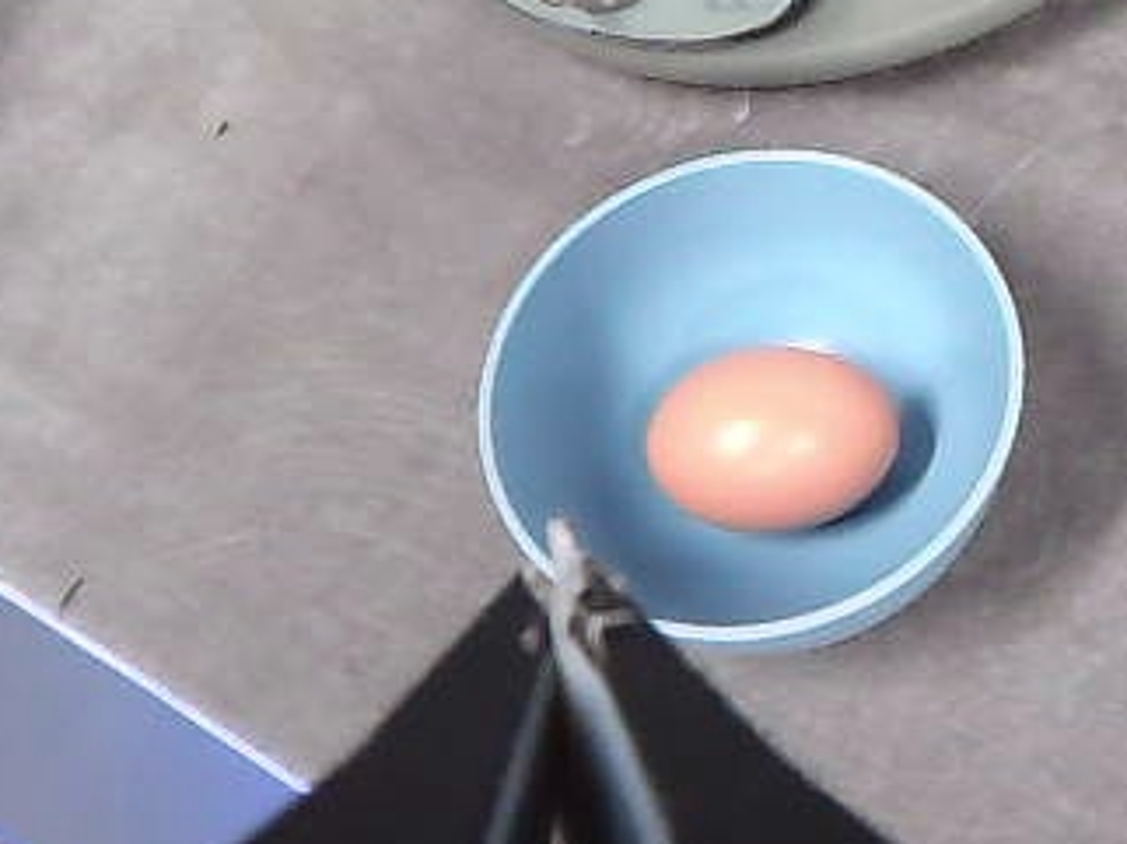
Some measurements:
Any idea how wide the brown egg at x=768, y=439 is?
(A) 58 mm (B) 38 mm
(A) 58 mm
